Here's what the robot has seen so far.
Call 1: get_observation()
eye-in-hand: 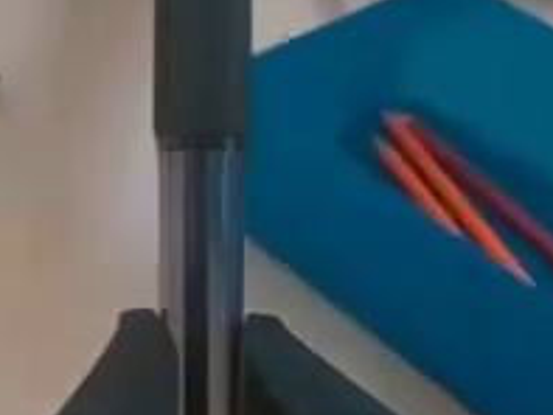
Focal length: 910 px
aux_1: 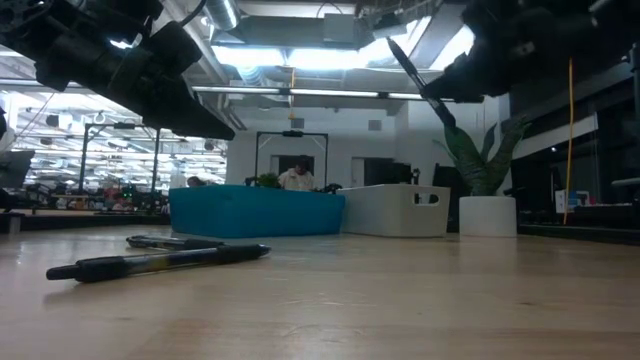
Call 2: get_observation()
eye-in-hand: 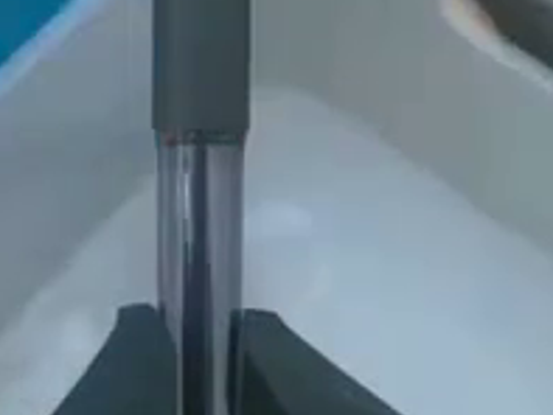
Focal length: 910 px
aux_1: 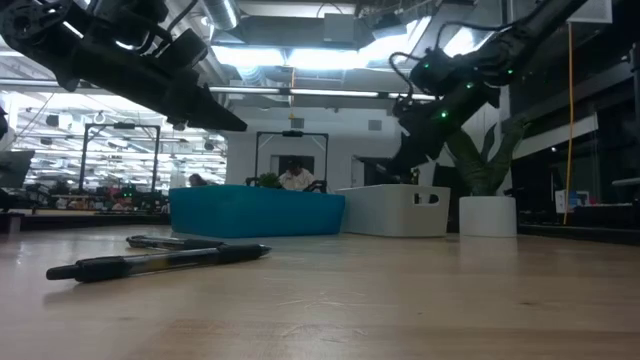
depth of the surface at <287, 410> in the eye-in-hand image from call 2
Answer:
The camera sees the surface at <287, 410> in the eye-in-hand image from call 2 at a depth of 80 millimetres.
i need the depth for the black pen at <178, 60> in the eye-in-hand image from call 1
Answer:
The camera is separated from the black pen at <178, 60> in the eye-in-hand image from call 1 by 95 millimetres.
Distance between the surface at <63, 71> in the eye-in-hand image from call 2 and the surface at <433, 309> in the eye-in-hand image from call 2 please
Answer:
A straight line from the surface at <63, 71> in the eye-in-hand image from call 2 to the surface at <433, 309> in the eye-in-hand image from call 2 would be 113 millimetres long.
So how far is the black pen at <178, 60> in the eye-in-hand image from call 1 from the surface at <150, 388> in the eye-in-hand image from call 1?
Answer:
Between the black pen at <178, 60> in the eye-in-hand image from call 1 and the surface at <150, 388> in the eye-in-hand image from call 1, the distance is 34 millimetres.
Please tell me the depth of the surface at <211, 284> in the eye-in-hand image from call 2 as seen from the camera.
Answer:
Seen from the camera, the surface at <211, 284> in the eye-in-hand image from call 2 lies at a depth of 96 millimetres.
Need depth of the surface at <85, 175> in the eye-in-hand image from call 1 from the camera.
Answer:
The estimated depth of the surface at <85, 175> in the eye-in-hand image from call 1 from the camera is 401 millimetres.
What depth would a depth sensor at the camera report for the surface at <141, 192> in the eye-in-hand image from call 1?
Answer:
By my estimate, the surface at <141, 192> in the eye-in-hand image from call 1 is 403 millimetres from the camera.
